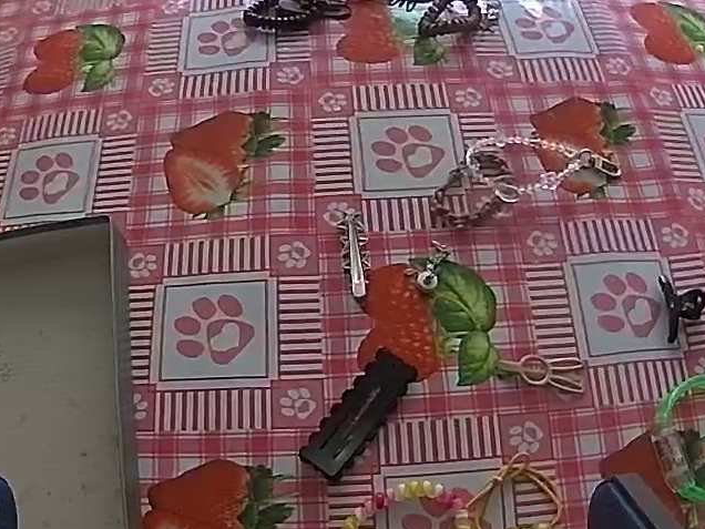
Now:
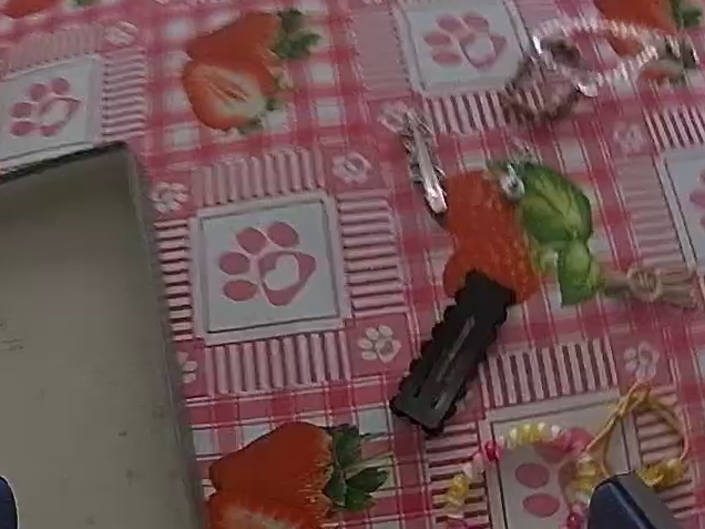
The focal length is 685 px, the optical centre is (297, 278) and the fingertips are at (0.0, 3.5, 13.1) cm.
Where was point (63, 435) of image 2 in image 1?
[35, 451]
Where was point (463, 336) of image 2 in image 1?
[367, 403]
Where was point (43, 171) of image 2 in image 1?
[42, 232]
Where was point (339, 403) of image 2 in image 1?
[259, 448]
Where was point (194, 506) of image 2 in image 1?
[132, 519]
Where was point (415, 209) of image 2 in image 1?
[342, 293]
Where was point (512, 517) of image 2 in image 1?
out of view
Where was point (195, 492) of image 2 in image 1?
[134, 509]
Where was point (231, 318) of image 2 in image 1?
[180, 370]
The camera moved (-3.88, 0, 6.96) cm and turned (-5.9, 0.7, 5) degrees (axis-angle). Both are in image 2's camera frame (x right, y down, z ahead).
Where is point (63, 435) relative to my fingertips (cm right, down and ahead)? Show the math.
Match in image 1: (35, 451)
Lens distortion: too large to triangulate
Depth by eye ≈ 31.9 cm
Right of the camera ≈ -11.6 cm
Down from the camera ≈ 7.8 cm
From the fingertips = (right, down, depth) - fingertips = (-11.6, 7.8, 31.9) - (0.0, 3.5, 13.1) = (-11.6, 4.3, 18.8) cm
Would the fingertips close on that exact spot? no
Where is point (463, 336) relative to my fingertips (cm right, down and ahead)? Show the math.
Match in image 1: (367, 403)
Lens distortion: small
Corrected for the turn = (367, 403) rotated by (5.9, -0.7, -5) degrees = (365, 325)
Parallax in x = 365 - 463 = -98 px
Pixels from centre = 365 - 297 = 68 px
Depth = (focal length × move right - pixels from centre × move ahead) / parallax = (685 × (-3.88) - 68 × 6.96) / (-98) = (-2657.8 - 473.28) / (-98) = -3131.08 / (-98) = 31.9 cm
Right of the camera ≈ 7.9 cm
Down from the camera ≈ 2.8 cm
From the fingertips = (right, down, depth) - fingertips = (7.9, 2.8, 31.9) - (0.0, 3.5, 13.1) = (7.9, -0.7, 18.8) cm
Would the fingertips close on that exact spot? no
